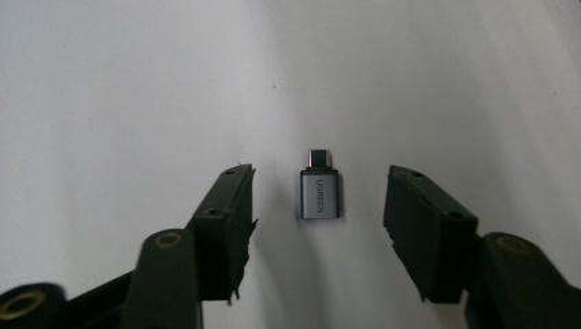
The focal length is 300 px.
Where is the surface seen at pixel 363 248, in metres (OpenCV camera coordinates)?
(0.028, 0.032, 0.113)

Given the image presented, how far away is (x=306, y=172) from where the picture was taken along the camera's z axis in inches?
4.43

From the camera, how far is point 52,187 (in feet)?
0.41

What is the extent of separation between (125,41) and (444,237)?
14.7 cm

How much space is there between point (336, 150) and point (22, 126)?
0.446 ft

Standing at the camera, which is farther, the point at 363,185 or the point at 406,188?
the point at 363,185

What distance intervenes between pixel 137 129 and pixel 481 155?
0.463ft

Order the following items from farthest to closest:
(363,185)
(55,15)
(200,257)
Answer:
1. (55,15)
2. (363,185)
3. (200,257)

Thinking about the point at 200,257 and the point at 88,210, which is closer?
the point at 200,257

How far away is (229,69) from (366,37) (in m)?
0.06

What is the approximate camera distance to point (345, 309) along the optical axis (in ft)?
0.36

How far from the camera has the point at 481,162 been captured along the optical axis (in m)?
0.12

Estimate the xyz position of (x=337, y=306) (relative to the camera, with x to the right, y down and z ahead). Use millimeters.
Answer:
(18, 52, 110)

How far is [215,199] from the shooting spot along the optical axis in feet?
0.24

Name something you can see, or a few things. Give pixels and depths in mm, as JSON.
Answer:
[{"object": "white table", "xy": [139, 82], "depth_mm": 130}, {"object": "small grey USB adapter", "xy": [318, 196], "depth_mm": 111}]

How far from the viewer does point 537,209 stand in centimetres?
11.2

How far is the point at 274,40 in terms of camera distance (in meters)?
0.13

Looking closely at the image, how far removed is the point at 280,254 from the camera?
11.4cm
